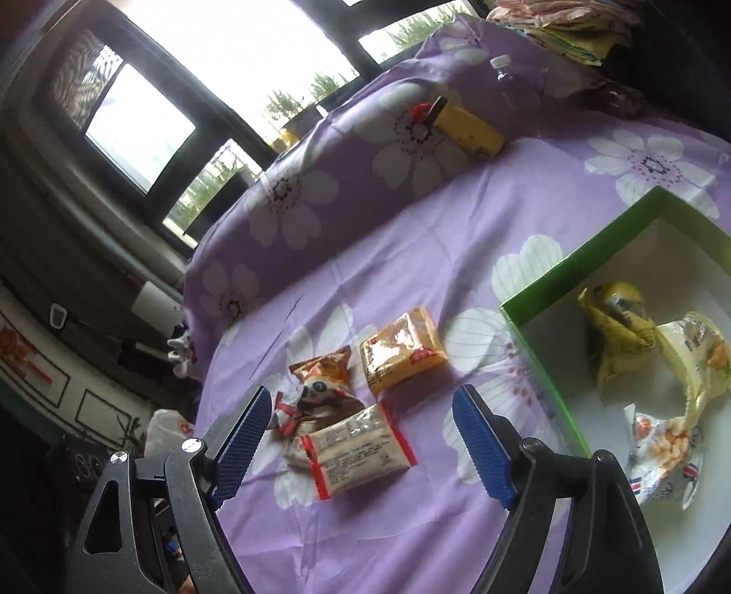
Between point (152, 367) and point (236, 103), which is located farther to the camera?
point (152, 367)

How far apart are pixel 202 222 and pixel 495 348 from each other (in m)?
1.466

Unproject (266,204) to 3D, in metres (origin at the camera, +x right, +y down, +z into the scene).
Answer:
(-0.206, -0.232, 0.544)

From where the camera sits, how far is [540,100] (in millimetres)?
320

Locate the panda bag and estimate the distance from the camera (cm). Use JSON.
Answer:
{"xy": [327, 381], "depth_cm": 28.7}

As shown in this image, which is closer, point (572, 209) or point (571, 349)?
point (571, 349)

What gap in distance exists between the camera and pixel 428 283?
33.4 centimetres

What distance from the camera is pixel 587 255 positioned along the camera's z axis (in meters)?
0.156

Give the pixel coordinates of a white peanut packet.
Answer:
(662, 452)

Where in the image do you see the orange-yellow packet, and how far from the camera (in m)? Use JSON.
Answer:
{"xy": [399, 349], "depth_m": 0.268}

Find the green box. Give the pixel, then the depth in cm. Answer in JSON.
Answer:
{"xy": [567, 274], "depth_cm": 16.5}

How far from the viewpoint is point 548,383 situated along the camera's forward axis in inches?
5.02

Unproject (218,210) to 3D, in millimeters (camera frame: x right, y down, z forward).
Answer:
(-725, -511, 1207)

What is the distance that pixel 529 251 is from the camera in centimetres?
26.2

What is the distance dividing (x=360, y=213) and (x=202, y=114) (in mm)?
949

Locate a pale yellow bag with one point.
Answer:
(698, 361)

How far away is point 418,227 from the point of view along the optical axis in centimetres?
41.1

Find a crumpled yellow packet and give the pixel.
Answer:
(613, 337)

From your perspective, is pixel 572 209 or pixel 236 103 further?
pixel 236 103

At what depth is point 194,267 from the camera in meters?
0.651

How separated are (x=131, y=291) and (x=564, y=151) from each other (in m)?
1.613

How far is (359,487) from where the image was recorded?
233mm

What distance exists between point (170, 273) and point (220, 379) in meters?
0.971
